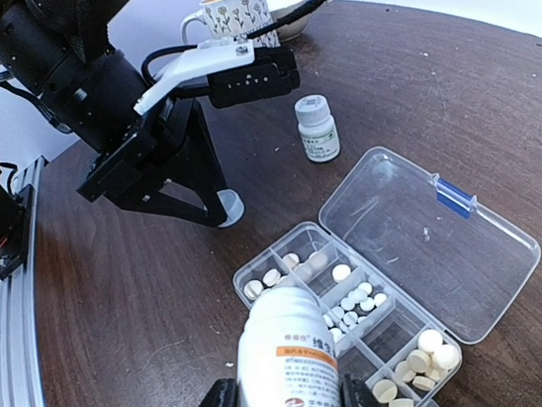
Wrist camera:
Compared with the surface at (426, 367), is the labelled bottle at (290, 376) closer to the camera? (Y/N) Y
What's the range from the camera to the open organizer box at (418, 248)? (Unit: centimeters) 19.4 centimeters
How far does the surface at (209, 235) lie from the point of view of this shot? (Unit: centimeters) 25.9 centimeters
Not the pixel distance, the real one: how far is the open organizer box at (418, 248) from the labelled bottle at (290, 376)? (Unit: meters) 0.144 meters
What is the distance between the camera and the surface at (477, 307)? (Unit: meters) 0.155 meters
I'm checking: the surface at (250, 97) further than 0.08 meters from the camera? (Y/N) Y
